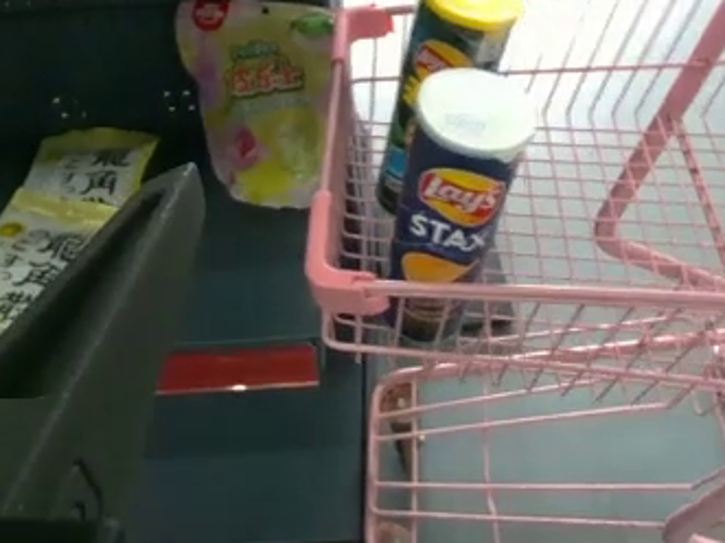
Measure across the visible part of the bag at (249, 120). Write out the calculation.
Actual size ≈ 19.9 cm
Endpoints: (245, 201), (256, 0)
Size in the image = sqrt((256 - 245)^2 + (201 - 0)^2) = 201 px
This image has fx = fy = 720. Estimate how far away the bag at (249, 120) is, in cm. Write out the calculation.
Depth = focal length * actual size / size in the image = 720 * 19.9 / 201 = 71.3 cm
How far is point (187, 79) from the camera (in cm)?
77.5
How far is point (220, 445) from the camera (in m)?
0.98
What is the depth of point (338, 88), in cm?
55.2
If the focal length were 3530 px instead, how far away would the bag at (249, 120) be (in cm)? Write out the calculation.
Depth = focal length * actual size / size in the image = 3530 * 19.9 / 201 = 349.5 cm
